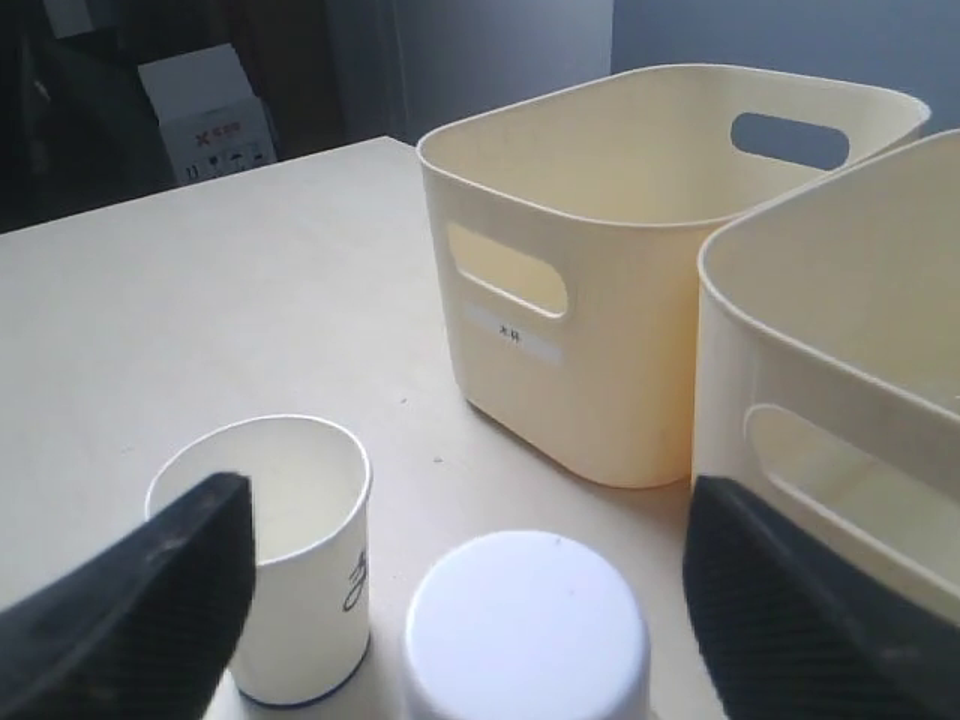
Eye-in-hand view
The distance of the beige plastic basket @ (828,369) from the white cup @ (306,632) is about 183 millimetres.
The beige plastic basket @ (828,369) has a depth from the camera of 193 millimetres.
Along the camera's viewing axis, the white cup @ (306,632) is 249 millimetres out.
